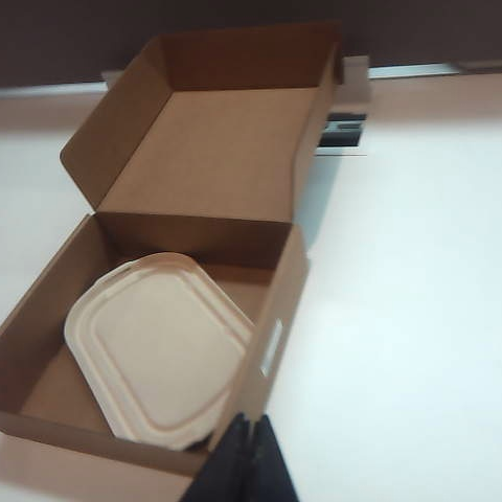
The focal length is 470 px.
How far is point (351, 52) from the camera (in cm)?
57.7
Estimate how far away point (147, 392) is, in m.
0.359
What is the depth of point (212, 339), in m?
0.381
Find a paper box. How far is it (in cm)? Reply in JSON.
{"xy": [282, 315], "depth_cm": 35.9}
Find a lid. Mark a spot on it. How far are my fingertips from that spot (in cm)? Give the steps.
Where the fingertips would meet: pixel (253, 434), depth: about 9.6 cm
Lid: pixel (157, 346), depth: about 38.7 cm
Forward = object depth - fingertip depth = 38.7 - 9.6 = 29.1 cm
Right of the fingertips: about -10.5 cm
Down from the fingertips: about 4.2 cm
Distance = sqrt(forward^2 + right^2 + down^2) = sqrt(29.1^2 + (-10.5)^2 + 4.2^2) = 31.2 cm
